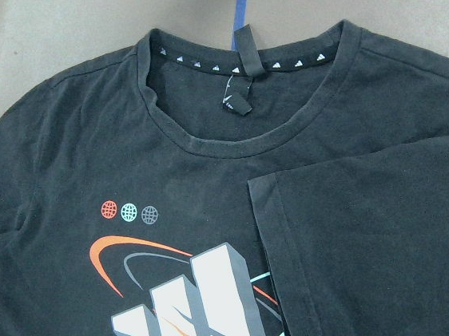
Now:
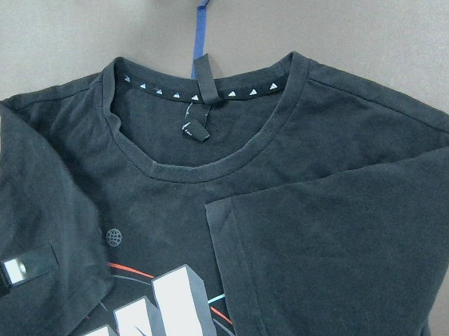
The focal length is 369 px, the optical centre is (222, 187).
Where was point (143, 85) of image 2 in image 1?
[180, 58]
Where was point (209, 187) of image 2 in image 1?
[252, 162]
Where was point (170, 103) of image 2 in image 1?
[209, 76]
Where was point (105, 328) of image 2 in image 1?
[141, 308]
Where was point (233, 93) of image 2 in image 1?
[278, 65]
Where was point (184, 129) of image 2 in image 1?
[225, 103]
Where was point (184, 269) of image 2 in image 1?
[224, 247]
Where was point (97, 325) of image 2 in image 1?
[132, 304]
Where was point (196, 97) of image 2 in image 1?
[237, 70]
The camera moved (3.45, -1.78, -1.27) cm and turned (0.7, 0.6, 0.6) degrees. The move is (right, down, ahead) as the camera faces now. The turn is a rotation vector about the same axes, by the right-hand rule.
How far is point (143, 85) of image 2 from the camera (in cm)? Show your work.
Same point in image 1: (180, 58)
Lens distortion: small
Corrected for the turn = (180, 58) rotated by (-0.7, -0.6, -0.6) degrees = (175, 63)
Disparity in x = 175 - 143 = 32 px
Pixels from centre = 175 - 222 = -47 px
Depth = (focal length · move right - pixels from centre · move ahead) / disparity = (369 · 3.45 - (-47) · (-1.27)) / 32 = (1273.05 - 59.69) / 32 = 1213.36 / 32 = 37.9 cm
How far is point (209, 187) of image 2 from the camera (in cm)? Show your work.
Same point in image 1: (252, 162)
Lens distortion: small
Corrected for the turn = (252, 162) rotated by (-0.7, -0.6, -0.6) degrees = (248, 166)
Disparity in x = 248 - 209 = 39 px
Pixels from centre = 248 - 222 = 26 px
Depth = (focal length · move right - pixels from centre · move ahead) / disparity = (369 · 3.45 - 26 · (-1.27)) / 39 = (1273.05 - (-33.02)) / 39 = 1306.07 / 39 = 33.5 cm
